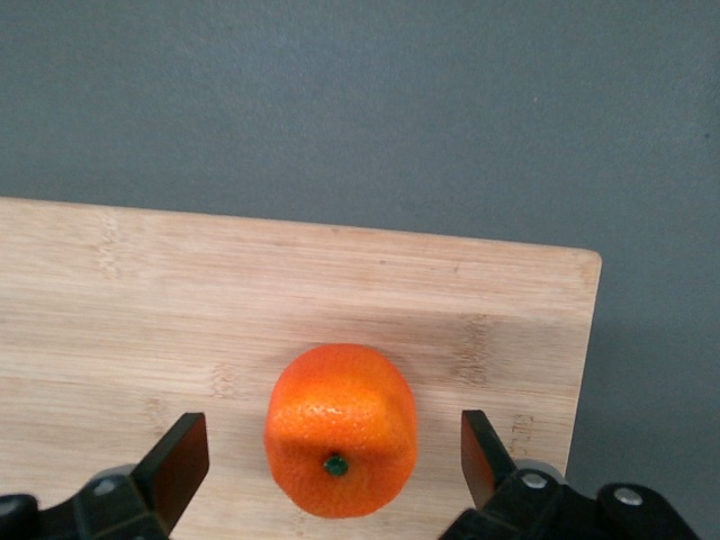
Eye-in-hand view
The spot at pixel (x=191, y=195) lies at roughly 22 cm from the camera.
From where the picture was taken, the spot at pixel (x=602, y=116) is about 21 cm away.
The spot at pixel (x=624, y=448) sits 23 cm from the camera.
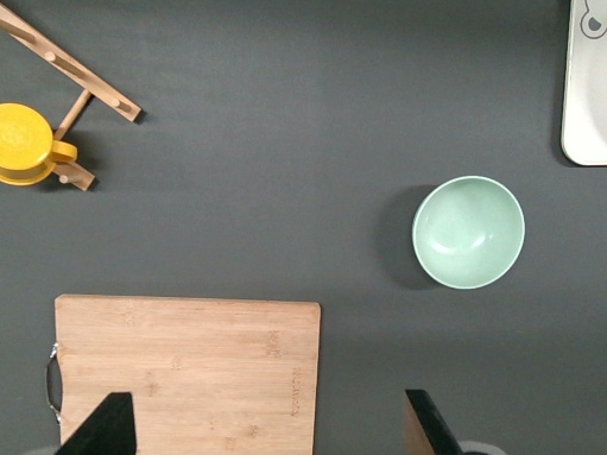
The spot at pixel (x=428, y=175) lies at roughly 59 cm from the camera.
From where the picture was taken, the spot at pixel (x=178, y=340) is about 58 cm away.
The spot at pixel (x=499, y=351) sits 62 cm from the camera.
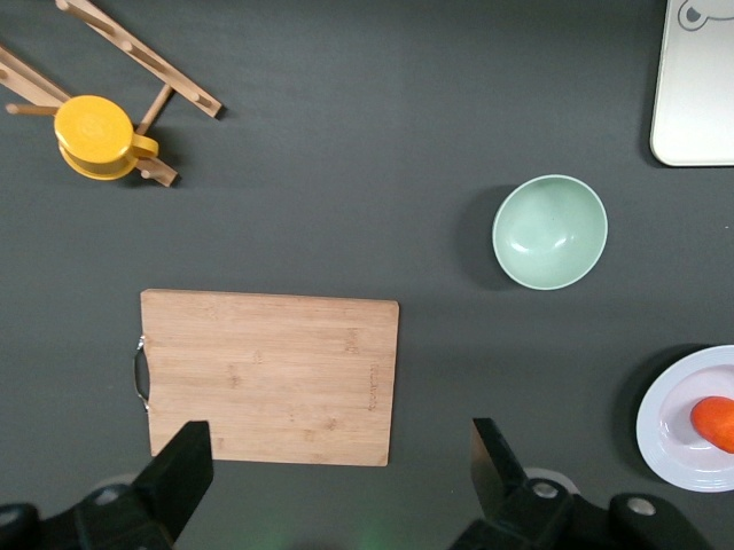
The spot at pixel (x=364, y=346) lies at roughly 58 cm from the camera.
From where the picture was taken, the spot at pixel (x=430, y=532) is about 66 cm away.
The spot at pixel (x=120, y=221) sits 56 cm from the camera.
